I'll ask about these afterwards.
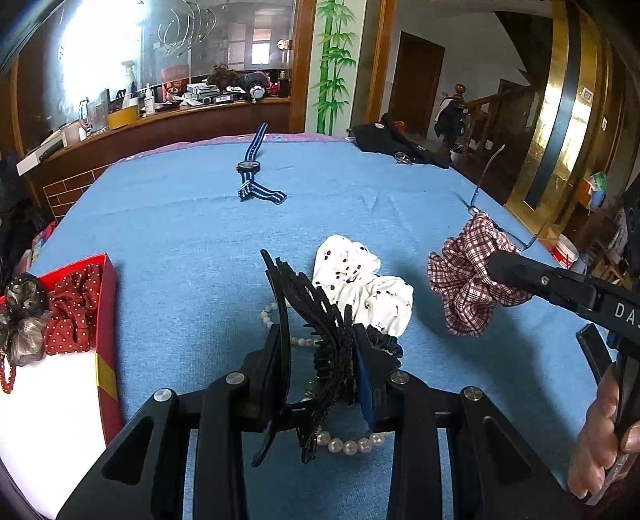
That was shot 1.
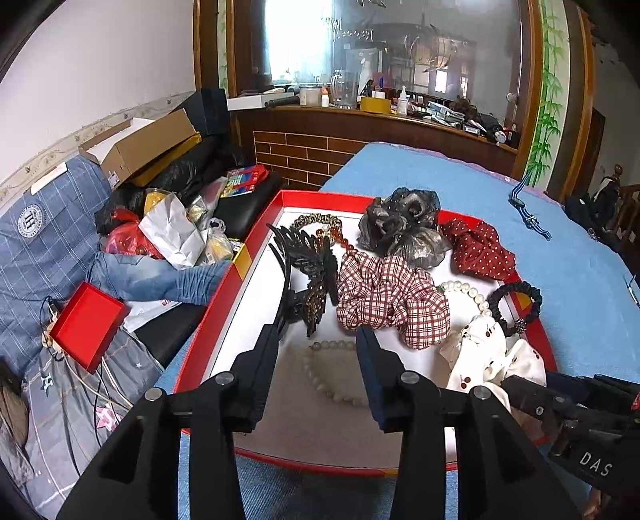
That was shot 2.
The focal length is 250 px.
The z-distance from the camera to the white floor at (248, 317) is 17.9 centimeters.
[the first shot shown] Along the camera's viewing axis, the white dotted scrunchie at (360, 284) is 18.4 centimeters out.
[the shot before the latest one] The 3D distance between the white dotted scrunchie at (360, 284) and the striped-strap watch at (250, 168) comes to 29.2 centimeters.
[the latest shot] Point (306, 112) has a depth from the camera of 79.1 centimeters.
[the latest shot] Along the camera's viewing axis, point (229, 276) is 17.5 centimeters out.
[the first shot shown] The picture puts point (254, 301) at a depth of 19.9 centimeters.
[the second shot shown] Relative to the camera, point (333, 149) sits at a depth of 84.1 centimeters.
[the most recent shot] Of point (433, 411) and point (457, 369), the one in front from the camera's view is point (433, 411).
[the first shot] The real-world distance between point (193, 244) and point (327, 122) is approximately 80.0 centimeters.
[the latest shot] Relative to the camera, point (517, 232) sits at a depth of 30.7 centimeters.
